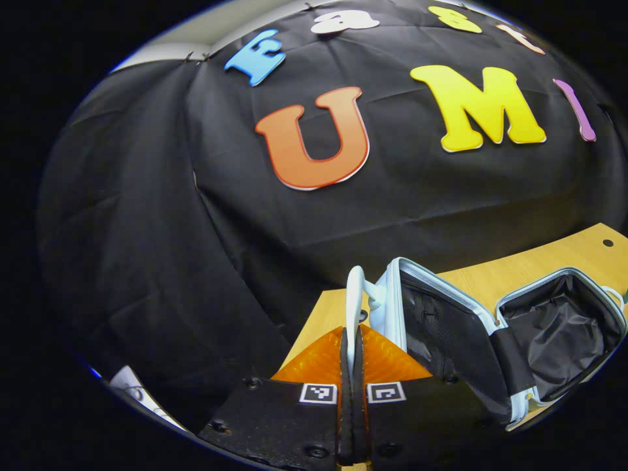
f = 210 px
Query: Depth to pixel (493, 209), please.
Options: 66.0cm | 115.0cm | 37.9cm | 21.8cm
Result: 37.9cm
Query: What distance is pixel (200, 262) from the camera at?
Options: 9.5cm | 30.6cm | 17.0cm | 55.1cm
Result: 55.1cm
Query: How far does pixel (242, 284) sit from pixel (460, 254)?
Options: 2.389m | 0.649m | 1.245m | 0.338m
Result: 0.649m
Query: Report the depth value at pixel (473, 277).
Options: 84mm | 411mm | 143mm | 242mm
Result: 411mm
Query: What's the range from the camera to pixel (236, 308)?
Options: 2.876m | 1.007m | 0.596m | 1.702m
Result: 0.596m
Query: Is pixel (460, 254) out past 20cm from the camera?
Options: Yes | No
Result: Yes
